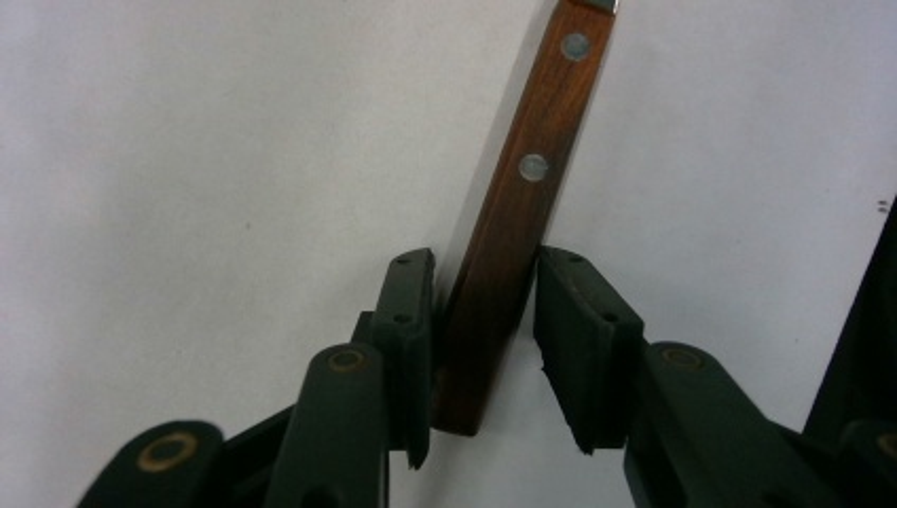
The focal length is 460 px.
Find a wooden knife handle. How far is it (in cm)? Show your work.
Location: (487, 301)
Endpoints: (485, 201), (547, 223)
Span in the image = sqrt((547 - 485)^2 + (223 - 201)^2) = 66 px
True span ≈ 1.4 cm
Distance from the camera = focal length * true span / span in the image = 460 * 1.4 / 66 = 9.8 cm
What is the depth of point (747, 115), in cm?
10.7
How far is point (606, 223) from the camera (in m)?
0.109
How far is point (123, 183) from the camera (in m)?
0.110
